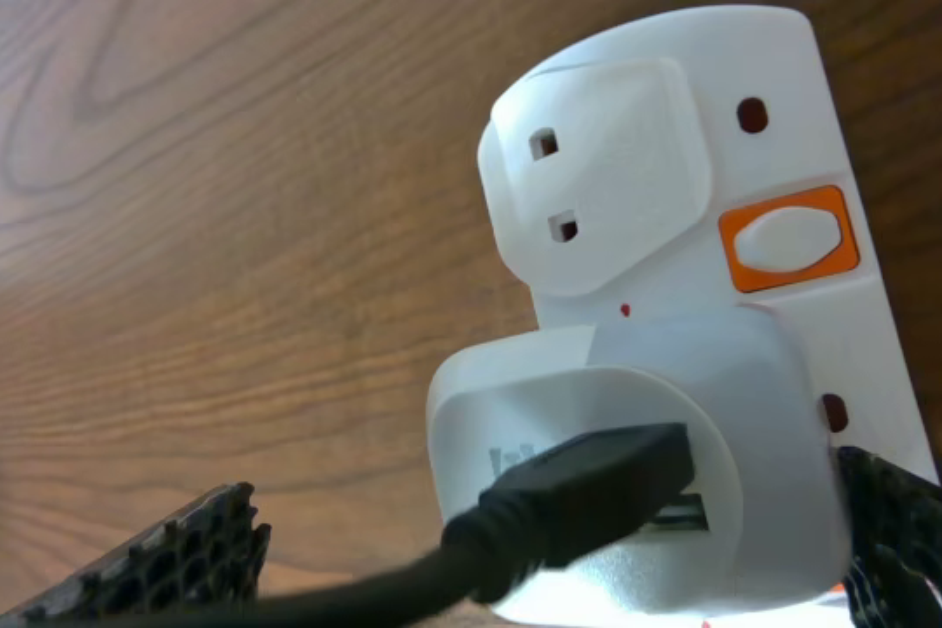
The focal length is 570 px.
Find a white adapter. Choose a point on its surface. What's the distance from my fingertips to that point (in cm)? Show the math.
Where the fingertips would meet: at (513, 518), depth ≈ 9.5 cm
White adapter: at (681, 229), depth ≈ 10.4 cm
Ahead = object depth - fingertip depth = 10.4 - 9.5 = 0.9 cm
Right of the fingertips ≈ 3.1 cm
Down from the fingertips ≈ -5.0 cm
Straight-line distance = √(ahead² + right² + down²) = √(0.9² + 3.1² + (-5.0)²) = 6.0 cm
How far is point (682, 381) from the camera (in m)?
0.077
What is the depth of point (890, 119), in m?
0.109
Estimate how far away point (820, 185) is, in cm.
9.8
